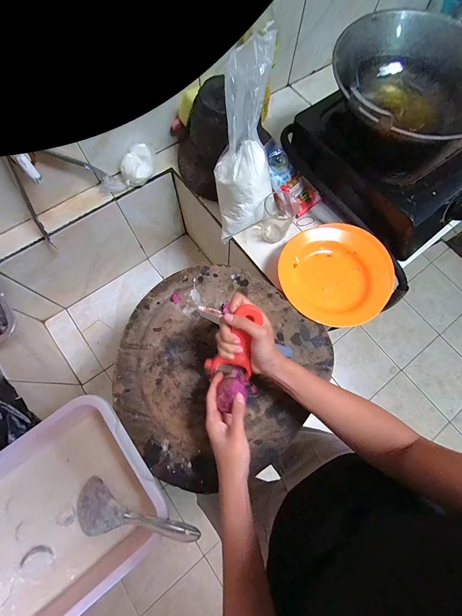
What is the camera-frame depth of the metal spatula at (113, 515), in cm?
38.0
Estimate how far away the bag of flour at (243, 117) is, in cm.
49.6
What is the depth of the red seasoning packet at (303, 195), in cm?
60.1
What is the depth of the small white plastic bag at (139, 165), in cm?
60.8
